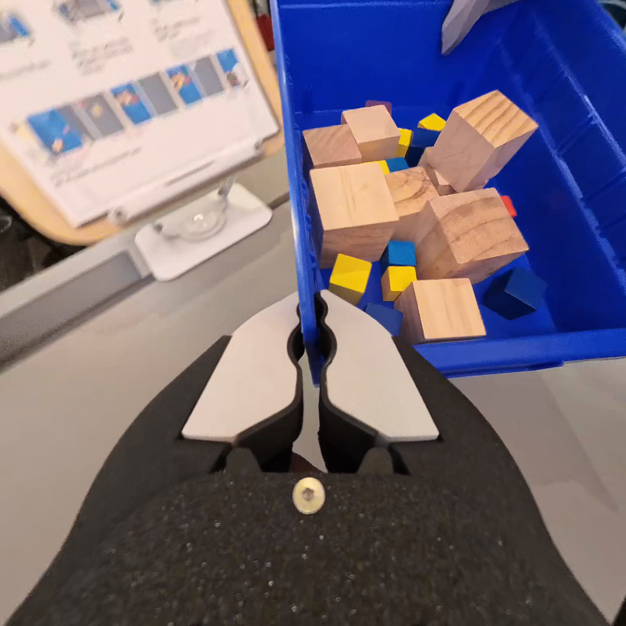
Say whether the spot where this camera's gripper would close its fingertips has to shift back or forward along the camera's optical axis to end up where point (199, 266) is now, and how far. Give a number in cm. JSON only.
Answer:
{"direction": "forward", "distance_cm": 28.9}

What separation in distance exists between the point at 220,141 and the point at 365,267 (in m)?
0.29

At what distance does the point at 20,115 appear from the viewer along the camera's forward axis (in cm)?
25.8

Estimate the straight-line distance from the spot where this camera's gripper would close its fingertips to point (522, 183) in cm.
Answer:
22.1

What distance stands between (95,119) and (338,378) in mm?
391

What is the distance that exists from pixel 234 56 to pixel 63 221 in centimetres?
28.7

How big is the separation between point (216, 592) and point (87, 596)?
1.9cm

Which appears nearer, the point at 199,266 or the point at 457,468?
the point at 457,468

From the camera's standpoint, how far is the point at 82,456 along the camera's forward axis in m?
0.29

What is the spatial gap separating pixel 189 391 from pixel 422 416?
63mm

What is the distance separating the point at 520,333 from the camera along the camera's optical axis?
19.7 centimetres

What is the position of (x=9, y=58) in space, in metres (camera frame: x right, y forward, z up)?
(-0.284, 0.246, 0.239)

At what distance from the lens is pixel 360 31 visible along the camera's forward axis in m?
0.22

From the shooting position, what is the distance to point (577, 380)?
27.5 cm

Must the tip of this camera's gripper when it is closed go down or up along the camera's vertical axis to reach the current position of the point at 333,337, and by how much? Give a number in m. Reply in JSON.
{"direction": "down", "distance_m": 0.018}

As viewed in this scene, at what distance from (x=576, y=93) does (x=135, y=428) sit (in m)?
0.32

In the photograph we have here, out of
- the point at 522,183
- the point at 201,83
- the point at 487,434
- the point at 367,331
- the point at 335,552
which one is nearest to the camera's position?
the point at 335,552

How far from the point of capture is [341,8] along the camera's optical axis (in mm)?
208

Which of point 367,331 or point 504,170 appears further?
point 504,170

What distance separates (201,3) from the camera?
0.30 metres

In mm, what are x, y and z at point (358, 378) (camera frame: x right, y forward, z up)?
(13, 78, -20)

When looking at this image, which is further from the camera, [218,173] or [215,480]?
[218,173]

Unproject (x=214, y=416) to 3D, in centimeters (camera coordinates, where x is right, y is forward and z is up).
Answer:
(-2.5, 6.7, -2.6)

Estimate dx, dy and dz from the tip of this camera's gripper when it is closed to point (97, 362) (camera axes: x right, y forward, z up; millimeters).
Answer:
(-290, 212, -76)

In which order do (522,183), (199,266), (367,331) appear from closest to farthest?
(367,331), (522,183), (199,266)

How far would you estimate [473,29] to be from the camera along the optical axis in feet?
0.75

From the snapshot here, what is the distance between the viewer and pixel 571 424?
0.25 m
